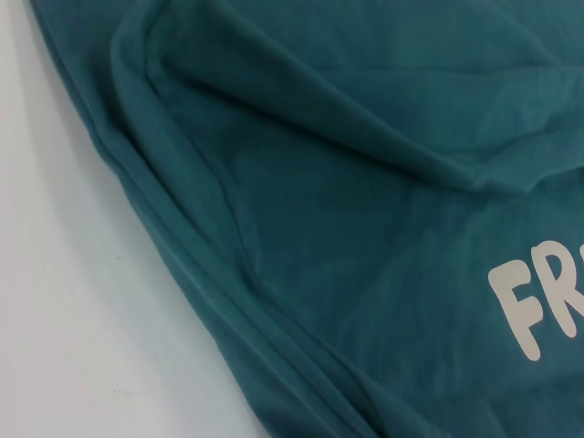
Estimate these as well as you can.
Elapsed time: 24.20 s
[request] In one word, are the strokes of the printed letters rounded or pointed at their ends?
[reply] Rounded
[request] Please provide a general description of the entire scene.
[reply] A teal piece of fabric, which appears to be a garment, lies loosely with several folds and creases on a plain white surface. Pale, rounded lettering is printed on the fabric at the right, where it is cut off by the edge of the photo.
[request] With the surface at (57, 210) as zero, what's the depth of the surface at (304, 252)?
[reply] 36 millimeters
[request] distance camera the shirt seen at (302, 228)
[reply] 242 millimeters
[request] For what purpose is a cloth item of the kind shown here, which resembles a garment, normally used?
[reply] A garment of this kind is normally worn to cover the body.
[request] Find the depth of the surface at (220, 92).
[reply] 250 millimeters
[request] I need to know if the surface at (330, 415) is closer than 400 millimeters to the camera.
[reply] Yes
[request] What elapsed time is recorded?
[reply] The recorded elapsed time is 24.20 s.
